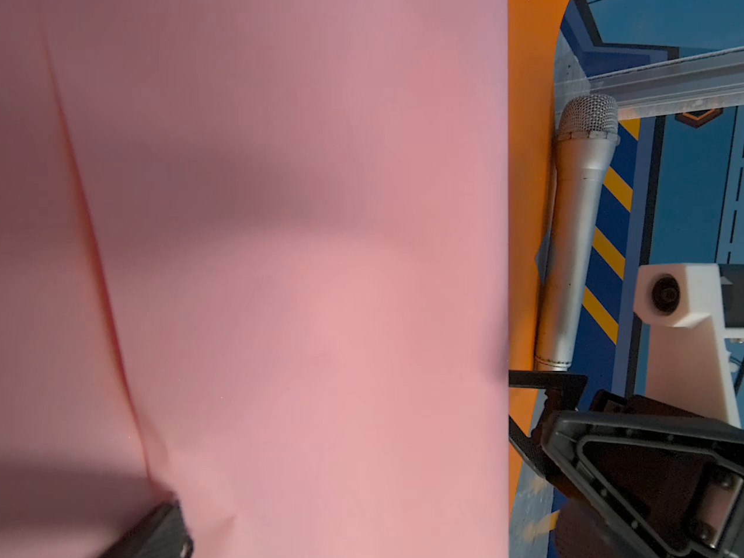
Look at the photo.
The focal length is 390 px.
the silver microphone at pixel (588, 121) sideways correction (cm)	right by 17.2
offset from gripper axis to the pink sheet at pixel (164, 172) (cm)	left by 4.5; up by 7.3
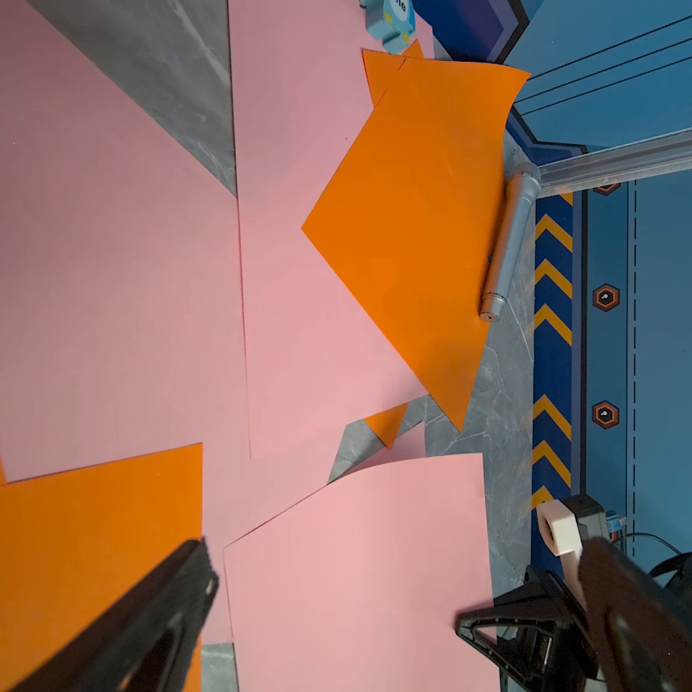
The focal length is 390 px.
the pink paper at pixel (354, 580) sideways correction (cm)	left by 3.4
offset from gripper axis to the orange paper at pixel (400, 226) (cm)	right by 0.2; up by 1.5
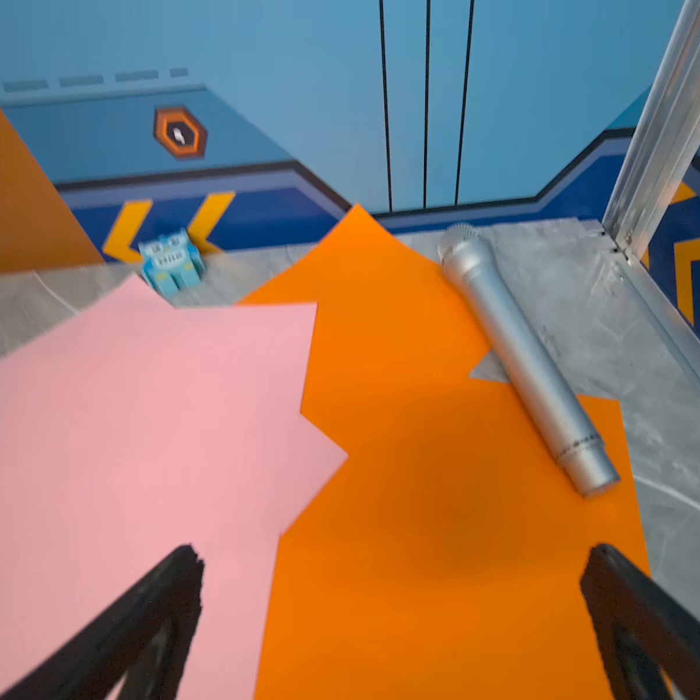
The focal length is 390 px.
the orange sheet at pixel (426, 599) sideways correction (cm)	right by 1.8
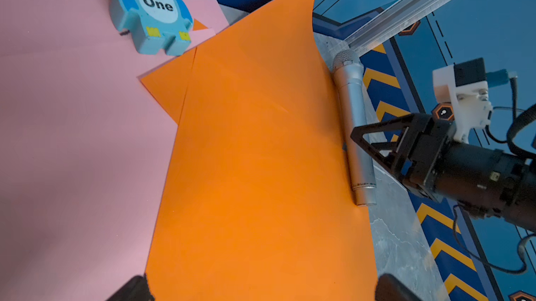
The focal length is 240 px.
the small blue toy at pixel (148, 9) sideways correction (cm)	left by 8.0
